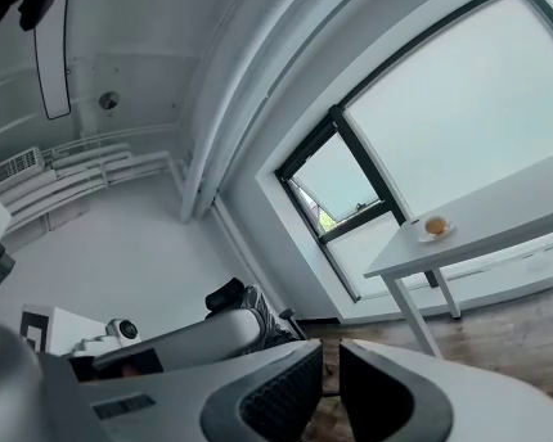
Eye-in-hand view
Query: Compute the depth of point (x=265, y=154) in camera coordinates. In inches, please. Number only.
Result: 68.3
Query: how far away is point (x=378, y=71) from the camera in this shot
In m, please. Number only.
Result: 1.061
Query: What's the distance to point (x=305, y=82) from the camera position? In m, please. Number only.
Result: 1.217
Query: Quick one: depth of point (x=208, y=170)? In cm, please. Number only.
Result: 189.2
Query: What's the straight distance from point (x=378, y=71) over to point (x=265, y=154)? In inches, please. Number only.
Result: 43.9
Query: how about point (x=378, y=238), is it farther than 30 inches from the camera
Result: Yep
